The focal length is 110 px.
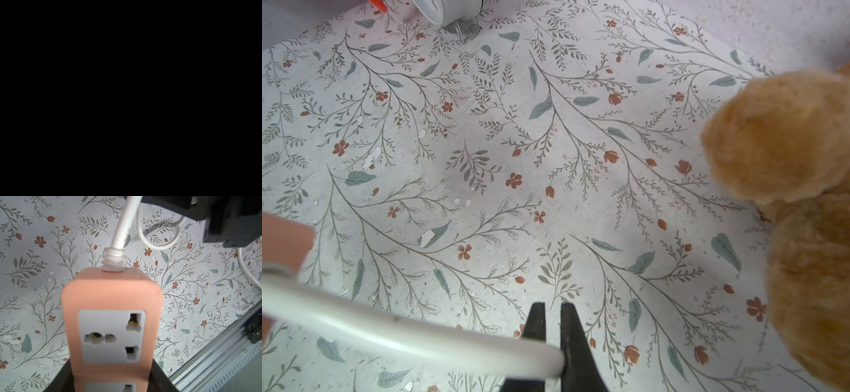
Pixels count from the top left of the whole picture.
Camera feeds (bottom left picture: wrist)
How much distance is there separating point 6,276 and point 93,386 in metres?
0.204

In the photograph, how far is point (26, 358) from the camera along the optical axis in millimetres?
168

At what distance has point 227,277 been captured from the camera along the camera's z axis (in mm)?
301

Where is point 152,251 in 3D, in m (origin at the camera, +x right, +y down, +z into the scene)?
(0.041, -0.078, 0.224)

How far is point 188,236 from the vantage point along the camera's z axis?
0.812ft

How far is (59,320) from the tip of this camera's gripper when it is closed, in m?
0.141

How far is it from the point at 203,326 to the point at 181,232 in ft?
0.692

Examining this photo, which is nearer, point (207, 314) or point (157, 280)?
point (157, 280)

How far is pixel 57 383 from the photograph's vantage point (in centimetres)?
5.6

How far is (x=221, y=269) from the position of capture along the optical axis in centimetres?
29.1

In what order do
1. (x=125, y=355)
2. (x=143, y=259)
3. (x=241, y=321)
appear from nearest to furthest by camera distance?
1. (x=125, y=355)
2. (x=143, y=259)
3. (x=241, y=321)

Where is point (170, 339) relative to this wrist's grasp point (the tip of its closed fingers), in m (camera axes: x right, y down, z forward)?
(0.102, 0.049, 0.175)

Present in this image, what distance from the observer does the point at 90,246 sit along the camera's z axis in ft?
0.597

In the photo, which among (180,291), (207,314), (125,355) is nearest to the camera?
(125,355)

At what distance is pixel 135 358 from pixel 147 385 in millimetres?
24

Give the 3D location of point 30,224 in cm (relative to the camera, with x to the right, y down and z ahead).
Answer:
(-15.5, -10.2, 14.6)

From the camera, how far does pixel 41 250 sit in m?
0.156

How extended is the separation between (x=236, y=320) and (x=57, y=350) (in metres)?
0.439

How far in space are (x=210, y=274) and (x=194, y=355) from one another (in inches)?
7.36

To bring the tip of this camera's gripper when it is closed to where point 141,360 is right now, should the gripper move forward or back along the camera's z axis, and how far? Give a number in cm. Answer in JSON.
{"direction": "back", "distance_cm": 2.8}

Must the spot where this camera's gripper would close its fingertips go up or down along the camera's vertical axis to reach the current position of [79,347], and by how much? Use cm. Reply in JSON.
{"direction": "up", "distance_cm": 2.2}

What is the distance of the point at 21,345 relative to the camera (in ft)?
0.534

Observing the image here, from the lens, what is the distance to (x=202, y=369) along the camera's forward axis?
1.059 feet

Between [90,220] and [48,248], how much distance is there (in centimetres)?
8.2

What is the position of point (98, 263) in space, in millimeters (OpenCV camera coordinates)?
(-60, -52, 190)

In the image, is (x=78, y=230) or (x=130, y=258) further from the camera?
(x=130, y=258)

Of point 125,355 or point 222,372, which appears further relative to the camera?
point 222,372
